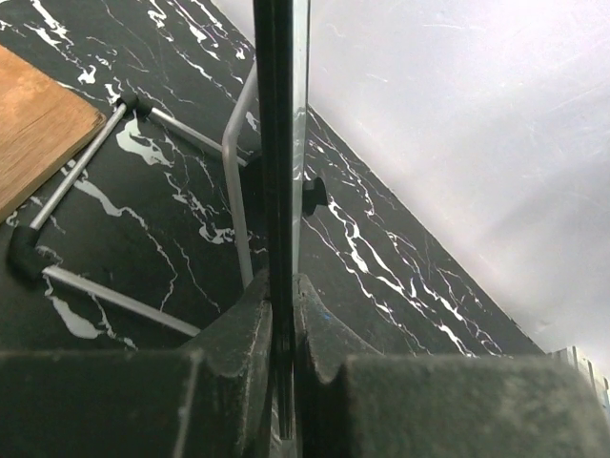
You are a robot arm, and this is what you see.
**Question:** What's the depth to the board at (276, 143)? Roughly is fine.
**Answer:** ~3 in.

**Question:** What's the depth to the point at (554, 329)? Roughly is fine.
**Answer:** ~21 in.

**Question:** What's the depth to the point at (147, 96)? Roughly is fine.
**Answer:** ~12 in.

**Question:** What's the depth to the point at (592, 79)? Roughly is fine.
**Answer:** ~15 in.

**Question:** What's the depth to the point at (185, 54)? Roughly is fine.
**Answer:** ~14 in.

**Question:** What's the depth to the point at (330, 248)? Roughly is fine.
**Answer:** ~13 in.

